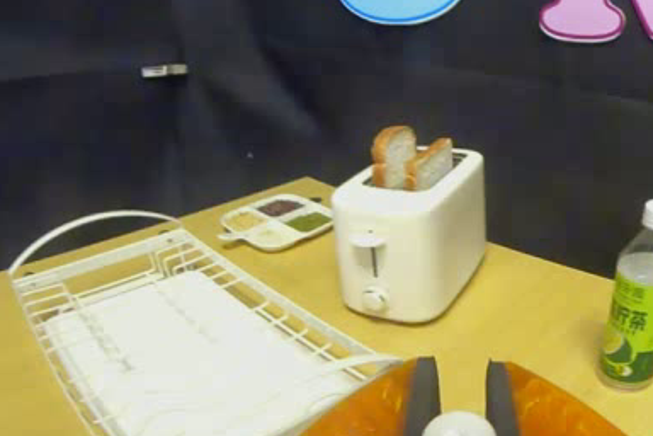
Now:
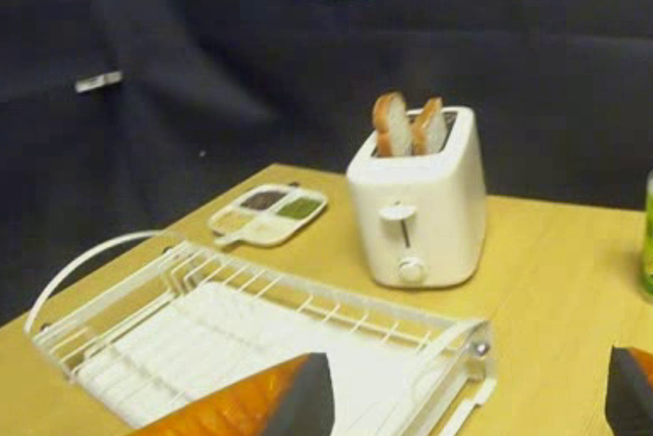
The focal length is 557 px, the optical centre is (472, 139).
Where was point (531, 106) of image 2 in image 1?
[552, 161]
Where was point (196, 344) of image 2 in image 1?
[158, 323]
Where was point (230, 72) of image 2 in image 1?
[282, 83]
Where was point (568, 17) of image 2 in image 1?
[602, 74]
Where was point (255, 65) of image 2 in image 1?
[304, 80]
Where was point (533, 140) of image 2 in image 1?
[544, 195]
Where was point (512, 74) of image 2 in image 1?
[539, 125]
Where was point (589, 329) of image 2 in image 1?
hidden
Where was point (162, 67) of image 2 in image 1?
[225, 67]
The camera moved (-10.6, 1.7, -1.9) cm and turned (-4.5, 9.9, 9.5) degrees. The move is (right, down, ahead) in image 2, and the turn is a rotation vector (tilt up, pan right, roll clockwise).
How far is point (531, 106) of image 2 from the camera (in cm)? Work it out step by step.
Match in image 1: (552, 161)
Lens distortion: small
Corrected for the turn = (552, 161) rotated by (4.5, -9.9, -9.5) degrees = (455, 112)
Shift in x = 455 - 531 = -76 px
Pixels from centre = 455 - 472 = -17 px
Depth = (focal length × move right - pixels from centre × move ahead) / shift = (557 × (-10.6) - (-17) × (-1.9)) / (-76) = (-5904.2 - 32.3) / (-76) = -5936.5 / (-76) = 78.1 cm
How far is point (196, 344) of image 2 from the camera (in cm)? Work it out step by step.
Match in image 1: (158, 323)
Lens distortion: too large to triangulate
Depth by eye ≈ 49.8 cm
